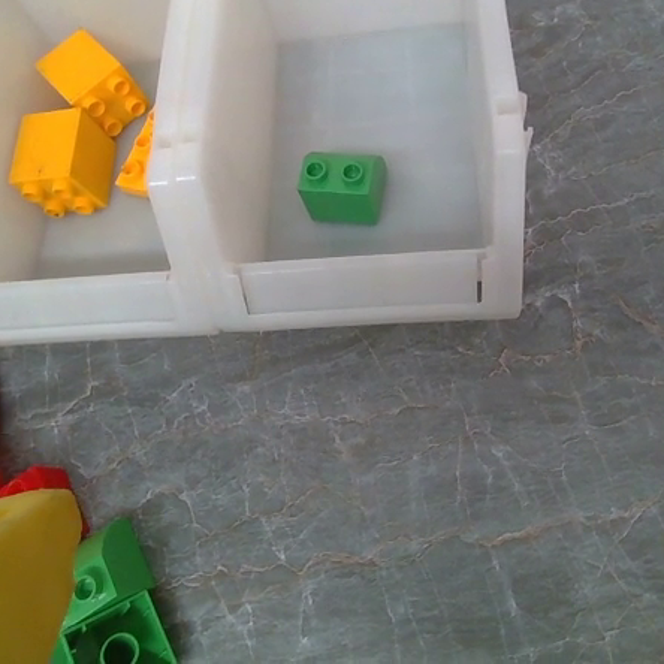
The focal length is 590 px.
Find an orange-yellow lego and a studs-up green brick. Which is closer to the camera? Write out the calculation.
Orange-yellow lego: at (80, 69), depth ≈ 28.9 cm
Studs-up green brick: at (340, 184), depth ≈ 24.8 cm
Compare the depths: 24.8 < 28.9
Answer: studs-up green brick
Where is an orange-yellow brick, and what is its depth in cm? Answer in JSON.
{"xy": [130, 178], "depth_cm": 28.5}
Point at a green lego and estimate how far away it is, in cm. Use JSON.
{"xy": [114, 573], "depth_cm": 21.4}
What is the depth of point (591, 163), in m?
0.27
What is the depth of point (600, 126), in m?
0.28
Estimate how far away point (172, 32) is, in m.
0.23
